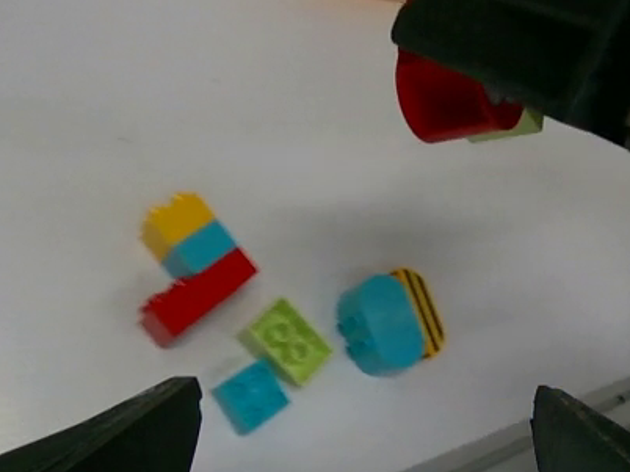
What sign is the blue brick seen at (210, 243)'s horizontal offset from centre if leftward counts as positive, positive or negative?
Positive
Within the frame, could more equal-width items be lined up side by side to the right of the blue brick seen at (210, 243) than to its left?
Yes
